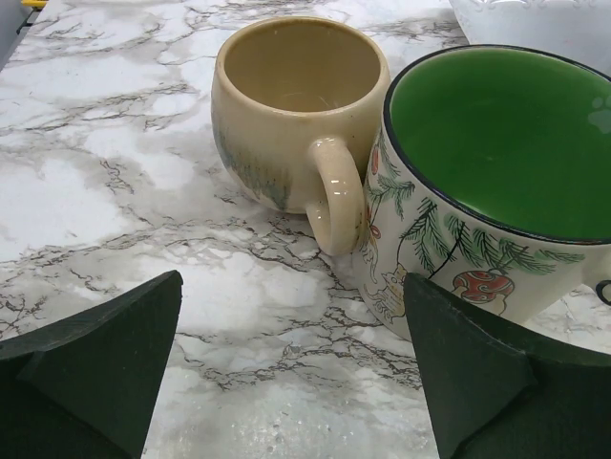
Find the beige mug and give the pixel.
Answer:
(296, 105)

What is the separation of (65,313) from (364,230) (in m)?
0.17

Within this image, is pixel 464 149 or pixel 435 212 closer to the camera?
pixel 435 212

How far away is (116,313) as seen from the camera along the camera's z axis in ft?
0.33

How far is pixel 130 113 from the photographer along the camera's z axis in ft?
0.97

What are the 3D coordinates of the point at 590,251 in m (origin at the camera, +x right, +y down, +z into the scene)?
(0.084, 0.005, 0.110)

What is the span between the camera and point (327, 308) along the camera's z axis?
209 mm

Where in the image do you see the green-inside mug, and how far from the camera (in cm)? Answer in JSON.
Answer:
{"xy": [496, 182], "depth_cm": 19.9}

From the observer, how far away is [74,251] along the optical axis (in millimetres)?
226

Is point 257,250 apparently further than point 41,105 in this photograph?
No

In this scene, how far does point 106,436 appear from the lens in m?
0.09

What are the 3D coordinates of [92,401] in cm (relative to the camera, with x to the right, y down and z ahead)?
(-5.1, 4.0, 8.8)

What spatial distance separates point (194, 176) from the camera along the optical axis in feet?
0.85

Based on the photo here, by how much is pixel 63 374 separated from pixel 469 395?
9.2cm

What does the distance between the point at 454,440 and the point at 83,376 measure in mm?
94

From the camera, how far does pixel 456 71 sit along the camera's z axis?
0.16m

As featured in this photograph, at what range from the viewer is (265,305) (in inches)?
8.26

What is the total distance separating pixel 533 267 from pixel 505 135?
8.9 centimetres

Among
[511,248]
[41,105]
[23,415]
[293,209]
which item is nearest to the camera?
[23,415]
